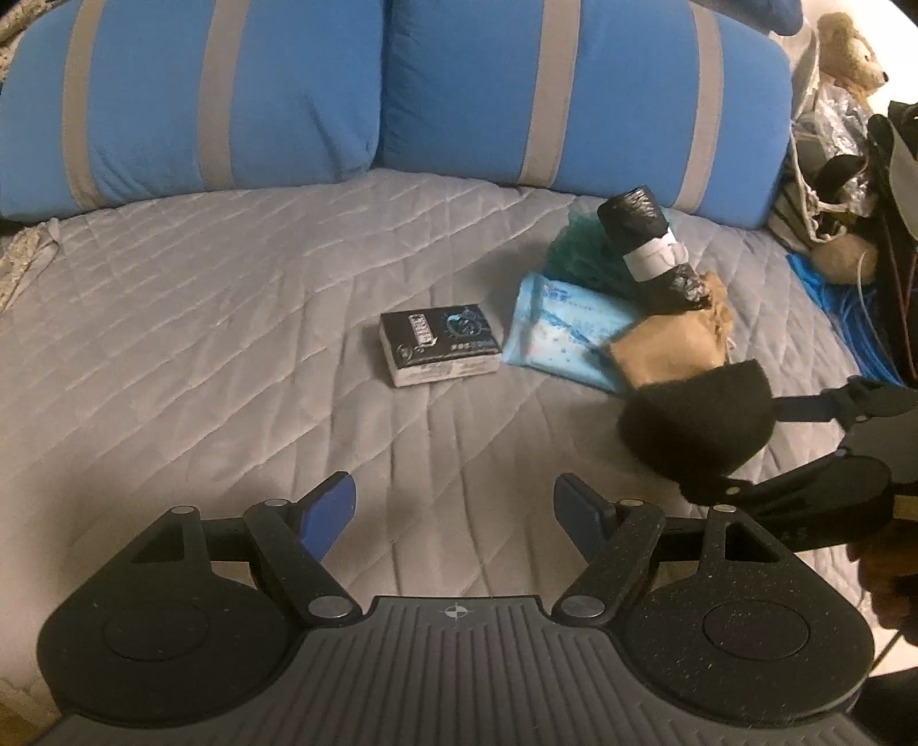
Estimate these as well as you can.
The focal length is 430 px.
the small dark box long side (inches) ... 2.7
